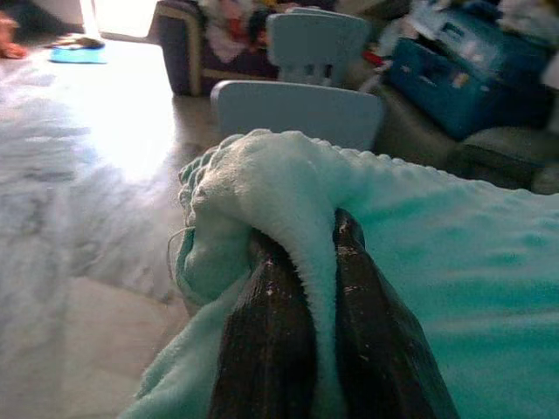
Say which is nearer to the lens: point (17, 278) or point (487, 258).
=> Point (487, 258).
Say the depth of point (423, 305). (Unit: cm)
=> Around 10.0 centimetres.
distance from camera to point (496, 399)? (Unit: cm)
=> Around 7.9 centimetres.
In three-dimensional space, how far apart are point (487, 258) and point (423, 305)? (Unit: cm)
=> Around 3.0 centimetres.
